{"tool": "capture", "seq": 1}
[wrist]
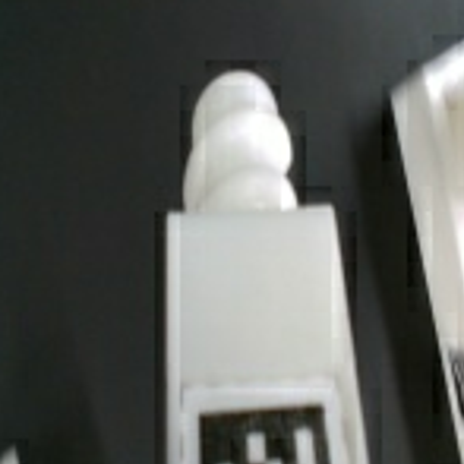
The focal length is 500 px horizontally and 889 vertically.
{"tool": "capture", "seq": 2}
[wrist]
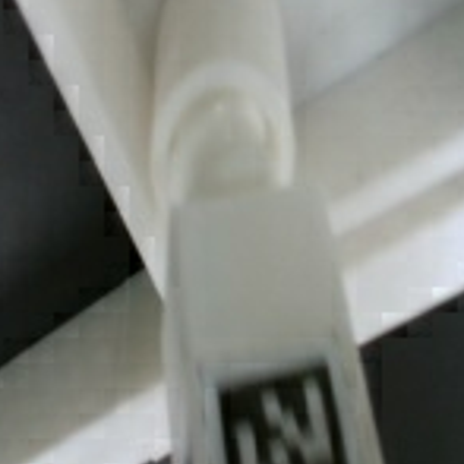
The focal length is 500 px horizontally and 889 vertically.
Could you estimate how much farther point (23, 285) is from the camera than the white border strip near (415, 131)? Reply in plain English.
The extra depth of point (23, 285) over the white border strip near (415, 131) is 1.8 inches.
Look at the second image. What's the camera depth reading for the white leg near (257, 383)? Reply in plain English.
The image puts the white leg near (257, 383) at a depth of 3.3 inches.
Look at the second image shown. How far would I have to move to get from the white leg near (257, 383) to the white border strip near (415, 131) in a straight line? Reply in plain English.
Measured point to point, the white leg near (257, 383) and the white border strip near (415, 131) are 2.6 inches apart.
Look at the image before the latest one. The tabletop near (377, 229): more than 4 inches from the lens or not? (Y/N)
Y.
